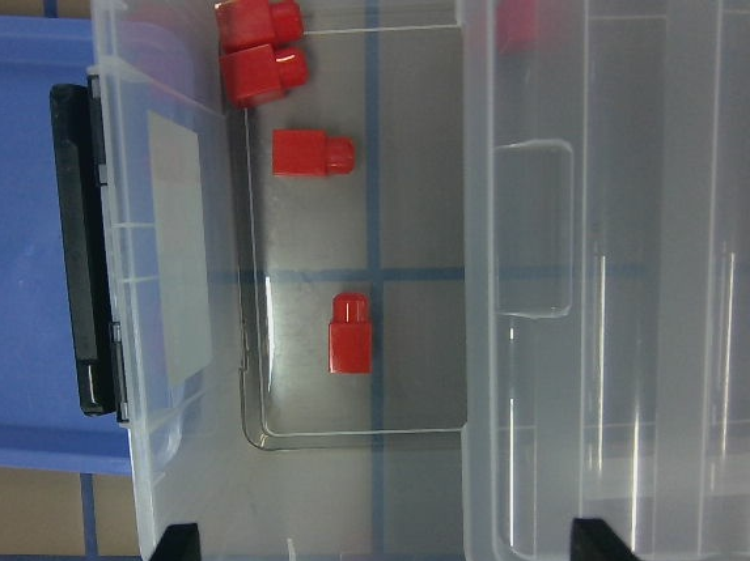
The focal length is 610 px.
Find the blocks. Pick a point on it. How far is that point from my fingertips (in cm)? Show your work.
Where the fingertips would meet: pixel (381, 533), depth ≈ 16.0 cm
Blocks: pixel (350, 332), depth ≈ 43.5 cm
Ahead = object depth - fingertip depth = 43.5 - 16.0 = 27.5 cm
Right of the fingertips ≈ -0.1 cm
Down from the fingertips ≈ -4.6 cm
Distance = √(ahead² + right² + down²) = √(27.5² + (-0.1)² + (-4.6)²) = 27.9 cm
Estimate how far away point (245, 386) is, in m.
0.482
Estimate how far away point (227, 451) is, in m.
0.447
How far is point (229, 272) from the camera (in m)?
0.451
